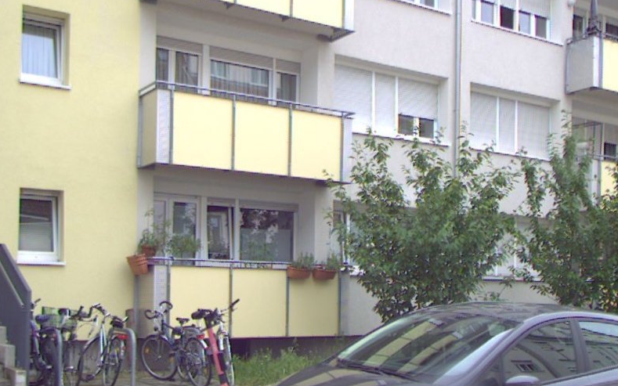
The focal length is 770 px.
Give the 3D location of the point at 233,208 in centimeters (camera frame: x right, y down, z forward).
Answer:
(-149, 29, 1488)

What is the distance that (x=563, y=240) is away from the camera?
51.5 feet

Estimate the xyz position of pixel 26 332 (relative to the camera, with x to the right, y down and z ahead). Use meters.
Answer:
(-3.68, 1.72, 9.66)

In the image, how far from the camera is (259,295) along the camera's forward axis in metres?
13.4

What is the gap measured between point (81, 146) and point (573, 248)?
9.56 metres

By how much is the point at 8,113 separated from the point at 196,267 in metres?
3.78

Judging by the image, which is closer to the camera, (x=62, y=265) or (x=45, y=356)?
(x=45, y=356)

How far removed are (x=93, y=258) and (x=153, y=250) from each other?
112cm

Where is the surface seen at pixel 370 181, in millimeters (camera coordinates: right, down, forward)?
(1058, -183, 13828)

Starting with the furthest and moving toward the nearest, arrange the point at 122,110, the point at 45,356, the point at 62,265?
the point at 122,110 → the point at 62,265 → the point at 45,356

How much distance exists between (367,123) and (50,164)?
689cm

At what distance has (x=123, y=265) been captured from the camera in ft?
42.0

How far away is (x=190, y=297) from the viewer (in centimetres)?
1262

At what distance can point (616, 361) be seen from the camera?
5.95m

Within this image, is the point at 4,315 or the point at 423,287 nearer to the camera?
the point at 4,315

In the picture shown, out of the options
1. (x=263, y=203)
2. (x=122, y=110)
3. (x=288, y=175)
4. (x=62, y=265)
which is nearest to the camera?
(x=62, y=265)

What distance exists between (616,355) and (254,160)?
8.46 metres

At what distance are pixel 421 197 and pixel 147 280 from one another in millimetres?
4512

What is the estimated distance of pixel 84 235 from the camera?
12.4m

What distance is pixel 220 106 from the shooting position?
521 inches

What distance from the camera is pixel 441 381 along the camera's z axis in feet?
16.0

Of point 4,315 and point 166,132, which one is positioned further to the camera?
point 166,132

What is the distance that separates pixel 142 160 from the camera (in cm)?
1307
